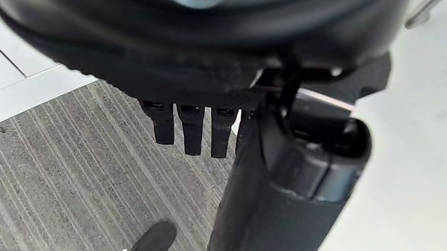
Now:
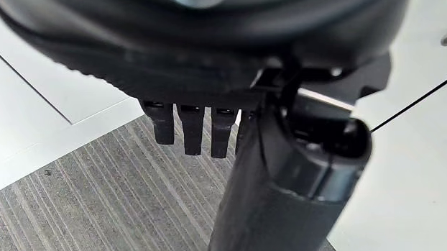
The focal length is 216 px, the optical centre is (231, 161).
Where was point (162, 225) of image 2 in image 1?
[122, 189]
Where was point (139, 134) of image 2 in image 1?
[102, 96]
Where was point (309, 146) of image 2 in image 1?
on the gripper
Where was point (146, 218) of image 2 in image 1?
[106, 181]
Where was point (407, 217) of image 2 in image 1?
hidden
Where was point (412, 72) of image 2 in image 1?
hidden
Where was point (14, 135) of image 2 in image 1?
out of view
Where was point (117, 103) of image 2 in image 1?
hidden
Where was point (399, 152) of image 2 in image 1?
hidden
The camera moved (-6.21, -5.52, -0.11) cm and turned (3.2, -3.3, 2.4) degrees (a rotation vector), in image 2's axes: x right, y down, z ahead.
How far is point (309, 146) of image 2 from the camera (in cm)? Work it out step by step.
Match in image 1: it moves with the camera, so can't triangulate
Estimated depth ≈ 4.6 cm
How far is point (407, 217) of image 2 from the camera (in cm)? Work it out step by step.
Match in image 1: hidden, so can't triangulate
Estimated depth ≈ 33.9 cm
